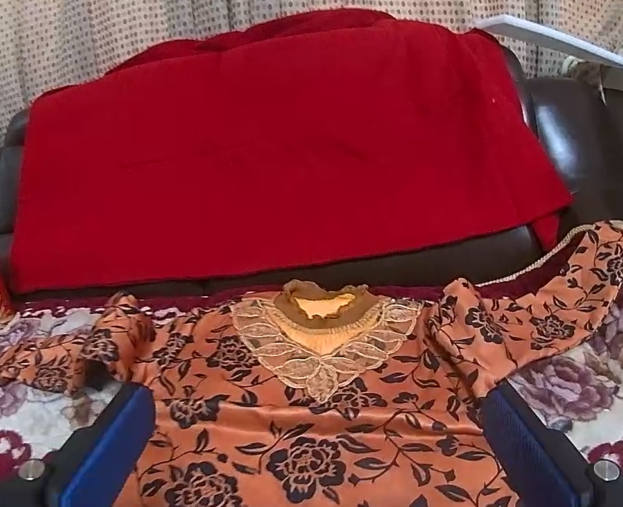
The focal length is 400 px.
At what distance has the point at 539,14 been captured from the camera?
97.9 cm

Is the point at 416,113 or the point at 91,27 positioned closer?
the point at 416,113

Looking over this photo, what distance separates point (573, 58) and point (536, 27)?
0.300 meters

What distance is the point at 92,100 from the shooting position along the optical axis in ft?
2.702

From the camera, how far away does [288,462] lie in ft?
1.054

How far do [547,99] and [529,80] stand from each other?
6.9 centimetres

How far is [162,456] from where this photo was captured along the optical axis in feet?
1.086

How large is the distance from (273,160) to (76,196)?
47.3 centimetres

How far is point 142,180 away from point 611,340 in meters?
0.913

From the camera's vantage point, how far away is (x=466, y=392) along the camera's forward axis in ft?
1.248

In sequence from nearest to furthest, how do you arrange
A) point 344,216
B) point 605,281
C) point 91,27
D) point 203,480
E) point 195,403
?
1. point 203,480
2. point 195,403
3. point 605,281
4. point 344,216
5. point 91,27

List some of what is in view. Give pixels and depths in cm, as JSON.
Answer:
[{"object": "orange blouse", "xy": [308, 464], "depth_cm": 31.9}, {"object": "red cloth", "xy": [276, 156], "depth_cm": 76.6}]

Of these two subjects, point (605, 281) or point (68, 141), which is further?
point (68, 141)

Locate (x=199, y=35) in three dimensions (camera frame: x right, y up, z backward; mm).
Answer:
(-334, 655, -1018)

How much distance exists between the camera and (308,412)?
353 mm

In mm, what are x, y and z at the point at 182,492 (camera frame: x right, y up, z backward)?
(-117, -214, -294)

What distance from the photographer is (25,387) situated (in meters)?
0.415

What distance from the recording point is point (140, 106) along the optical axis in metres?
0.806
